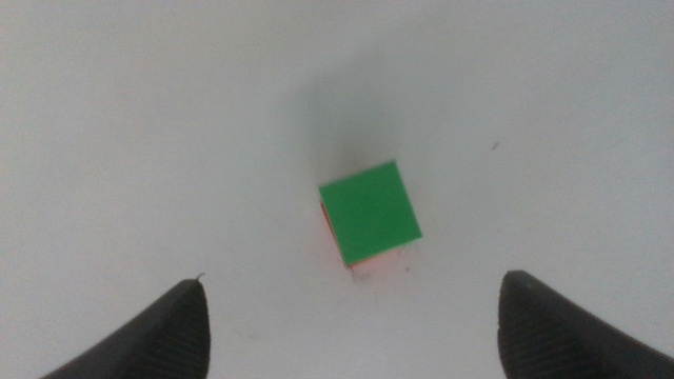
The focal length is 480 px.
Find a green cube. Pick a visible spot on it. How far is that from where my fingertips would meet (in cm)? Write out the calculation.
Where the fingertips would meet: at (357, 306), depth: about 11.9 cm
Green cube: at (365, 201), depth: about 28.0 cm
Forward = object depth - fingertip depth = 28.0 - 11.9 = 16.1 cm
Right of the fingertips: about 1.0 cm
Down from the fingertips: about -2.3 cm
Straight-line distance = sqrt(forward^2 + right^2 + down^2) = sqrt(16.1^2 + 1.0^2 + (-2.3)^2) = 16.3 cm
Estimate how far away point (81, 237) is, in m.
0.39
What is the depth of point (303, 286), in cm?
37.6
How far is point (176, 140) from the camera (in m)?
0.40
